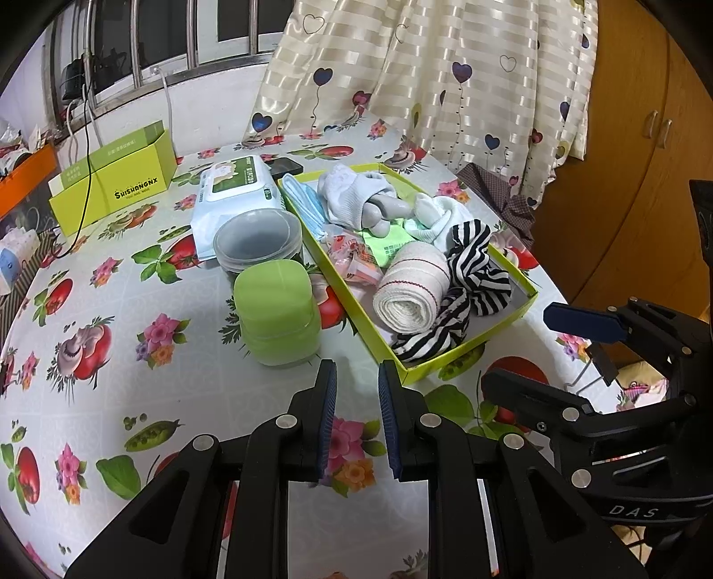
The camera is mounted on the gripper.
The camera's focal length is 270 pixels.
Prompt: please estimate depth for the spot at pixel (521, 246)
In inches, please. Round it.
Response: 11

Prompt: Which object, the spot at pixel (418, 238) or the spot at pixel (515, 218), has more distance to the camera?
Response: spot at pixel (515, 218)

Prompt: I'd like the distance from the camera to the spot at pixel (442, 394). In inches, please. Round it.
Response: 7

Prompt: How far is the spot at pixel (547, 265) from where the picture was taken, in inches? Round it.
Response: 33

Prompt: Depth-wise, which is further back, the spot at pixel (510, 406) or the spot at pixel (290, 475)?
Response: spot at pixel (510, 406)

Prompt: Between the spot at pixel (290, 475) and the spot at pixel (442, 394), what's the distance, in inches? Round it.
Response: 6

